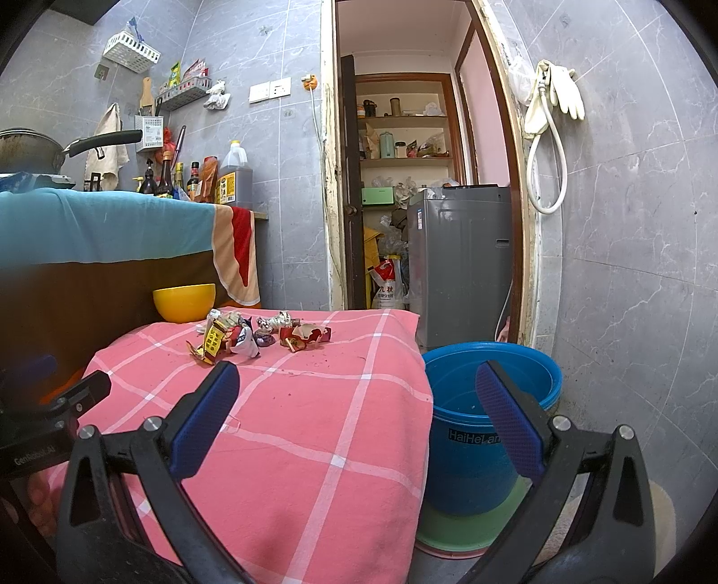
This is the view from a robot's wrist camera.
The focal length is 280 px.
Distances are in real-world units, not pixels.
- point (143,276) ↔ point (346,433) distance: 464 mm
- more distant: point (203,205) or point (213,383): point (203,205)
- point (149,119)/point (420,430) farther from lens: point (149,119)
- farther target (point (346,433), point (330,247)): point (330,247)
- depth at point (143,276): 408 mm
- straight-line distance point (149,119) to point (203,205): 678 mm
